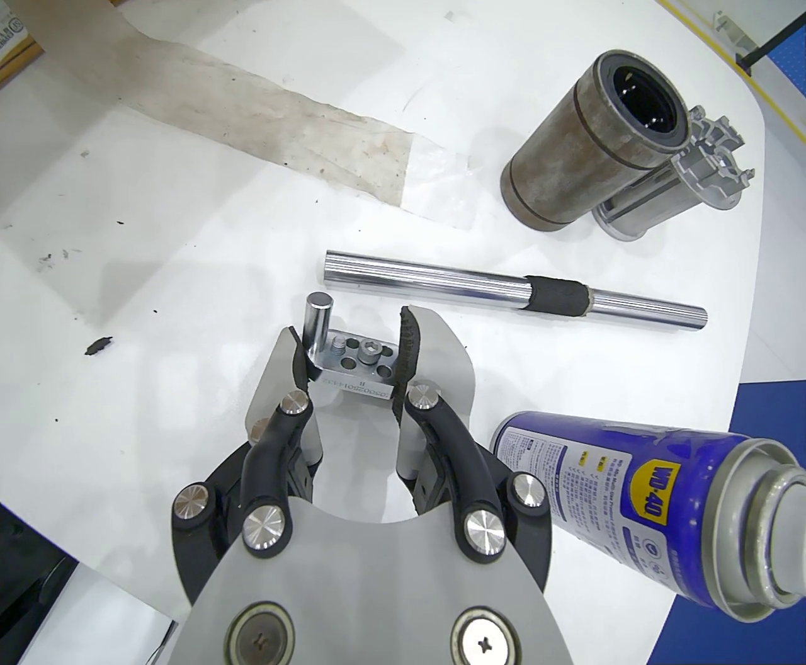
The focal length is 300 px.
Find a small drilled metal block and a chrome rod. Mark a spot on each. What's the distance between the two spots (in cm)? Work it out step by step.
Small drilled metal block: pixel (355, 378), depth ≈ 10.6 cm
Chrome rod: pixel (453, 287), depth ≈ 14.6 cm
Gap across the image ≈ 5.6 cm
Depth gap = 14.6 − 10.6 = 4.0 cm
Distance = √(gap across the image² + depth gap²) = √(5.6² + 4.0²) = 6.9 cm
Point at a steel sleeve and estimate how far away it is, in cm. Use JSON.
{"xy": [585, 164], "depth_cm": 12.1}
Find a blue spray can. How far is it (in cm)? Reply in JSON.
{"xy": [631, 498], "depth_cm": 7.6}
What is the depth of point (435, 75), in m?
0.18
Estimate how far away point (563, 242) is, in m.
0.18
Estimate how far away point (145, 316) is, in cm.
12.9
